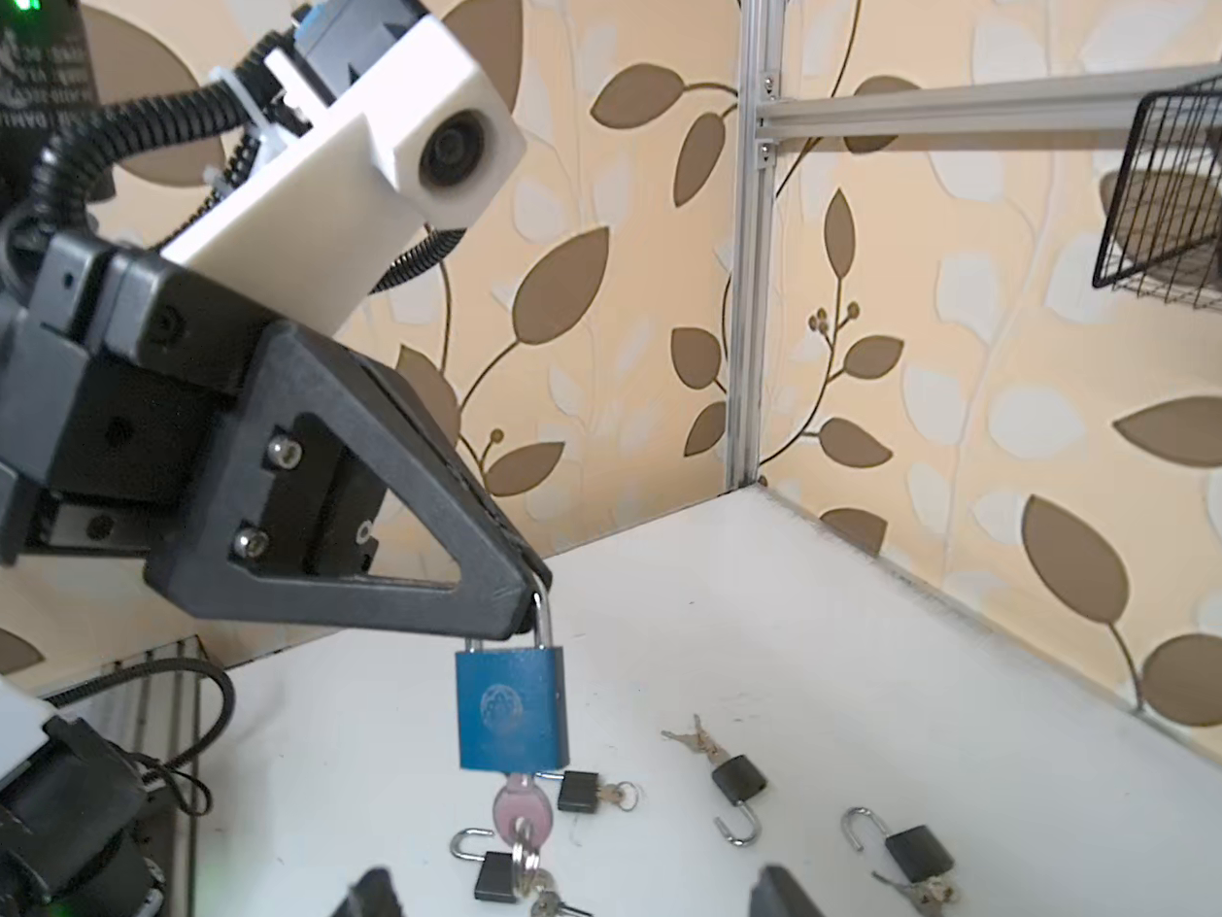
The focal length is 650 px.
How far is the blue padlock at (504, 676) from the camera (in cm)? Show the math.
Real size ~ 2.4 cm
Edges: (455, 679), (563, 673)
Size in the image = sqrt((563 - 455)**2 + (679 - 673)**2) = 108 px
Distance = focal length * real size / size in the image = 650 * 2.4 / 108 = 14.4 cm
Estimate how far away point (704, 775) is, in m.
0.519
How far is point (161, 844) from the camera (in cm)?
49.6
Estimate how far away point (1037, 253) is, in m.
0.542
